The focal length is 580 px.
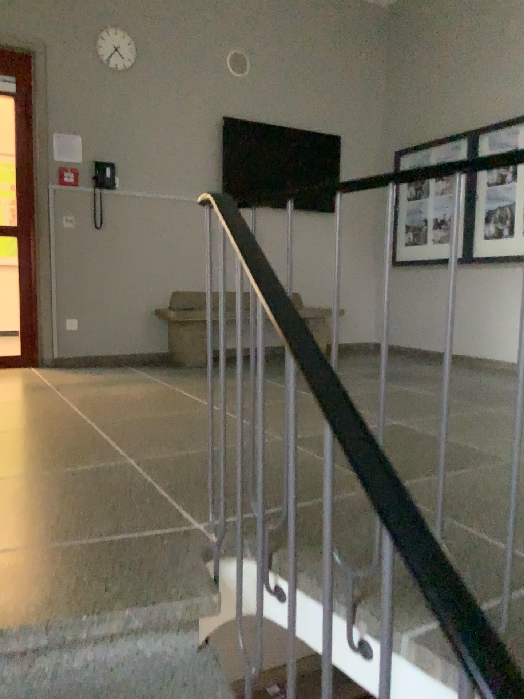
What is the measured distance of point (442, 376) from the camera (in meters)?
1.13

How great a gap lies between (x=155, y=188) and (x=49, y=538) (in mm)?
3888

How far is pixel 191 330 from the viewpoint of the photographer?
483cm

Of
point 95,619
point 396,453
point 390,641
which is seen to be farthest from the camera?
point 396,453

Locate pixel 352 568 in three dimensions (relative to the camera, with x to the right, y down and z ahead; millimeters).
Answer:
(228, 565, 1447)

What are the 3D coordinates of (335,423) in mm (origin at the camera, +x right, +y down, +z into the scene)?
(95, 103, 736)

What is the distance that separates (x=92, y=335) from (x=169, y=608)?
12.3 ft

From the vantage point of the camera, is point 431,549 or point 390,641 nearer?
point 431,549

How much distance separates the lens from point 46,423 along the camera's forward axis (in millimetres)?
2764

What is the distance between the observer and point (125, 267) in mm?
4875

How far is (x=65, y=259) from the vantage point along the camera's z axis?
4625mm

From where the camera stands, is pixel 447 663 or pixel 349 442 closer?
pixel 349 442

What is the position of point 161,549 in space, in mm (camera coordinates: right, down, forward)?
(-260, 539, 1507)

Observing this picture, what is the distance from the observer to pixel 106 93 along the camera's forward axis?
4.66 m

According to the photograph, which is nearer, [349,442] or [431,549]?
[431,549]

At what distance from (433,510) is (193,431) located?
1.25 metres

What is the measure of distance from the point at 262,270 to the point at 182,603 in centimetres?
79

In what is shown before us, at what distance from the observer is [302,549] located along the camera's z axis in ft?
5.24

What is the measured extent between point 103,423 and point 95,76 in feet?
10.3

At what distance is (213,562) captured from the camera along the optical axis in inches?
60.2

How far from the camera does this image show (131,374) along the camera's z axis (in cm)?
438

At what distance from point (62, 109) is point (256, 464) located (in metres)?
4.21

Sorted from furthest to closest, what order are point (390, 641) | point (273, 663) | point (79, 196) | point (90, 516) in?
1. point (79, 196)
2. point (90, 516)
3. point (390, 641)
4. point (273, 663)
